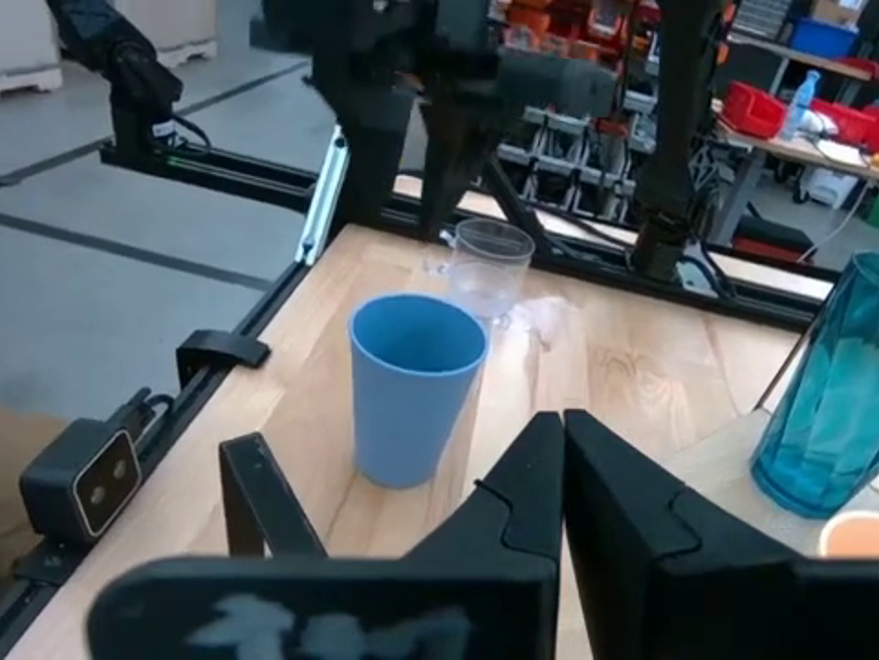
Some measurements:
Q1. need width of the blue cup @ [418, 338]
A1. The breadth of the blue cup @ [418, 338] is about 2.6 in.

Q2. Along its longest axis, how long is the blue cup @ [418, 338]?
A2. The true length of the blue cup @ [418, 338], not its pixel size, is 4.7 in.

